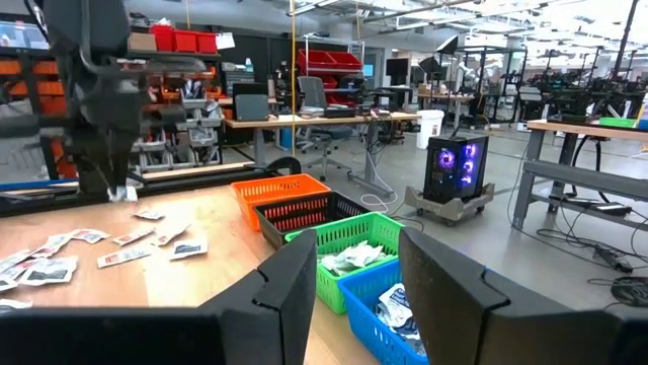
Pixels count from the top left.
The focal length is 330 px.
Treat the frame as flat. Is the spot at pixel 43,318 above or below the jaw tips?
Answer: In the frame, the spot at pixel 43,318 is below the jaw tips.
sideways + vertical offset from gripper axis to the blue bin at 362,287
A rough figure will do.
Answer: Right 1 inch, down 6 inches.
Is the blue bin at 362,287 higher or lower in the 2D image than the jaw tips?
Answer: In the 2D image, the blue bin at 362,287 appears lower than the jaw tips.
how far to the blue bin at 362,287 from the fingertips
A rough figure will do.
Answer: About 9 inches.
